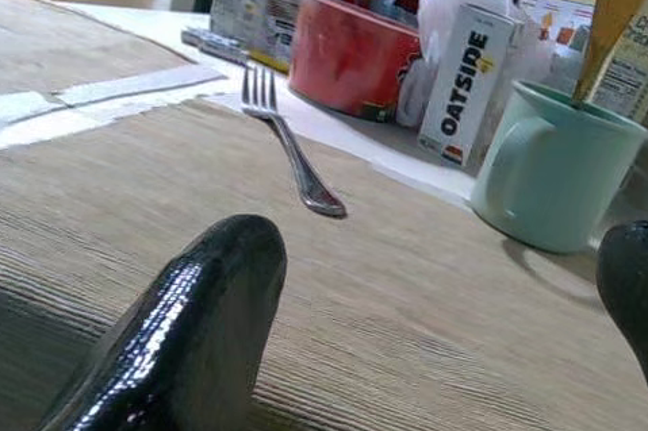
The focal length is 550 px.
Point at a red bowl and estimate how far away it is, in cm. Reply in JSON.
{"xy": [353, 54], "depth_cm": 44.4}
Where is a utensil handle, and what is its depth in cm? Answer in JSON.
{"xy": [314, 195], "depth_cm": 26.5}
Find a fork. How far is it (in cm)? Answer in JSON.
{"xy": [257, 104], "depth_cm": 38.5}
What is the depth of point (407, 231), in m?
0.267
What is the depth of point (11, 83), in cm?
26.8
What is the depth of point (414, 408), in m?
0.149
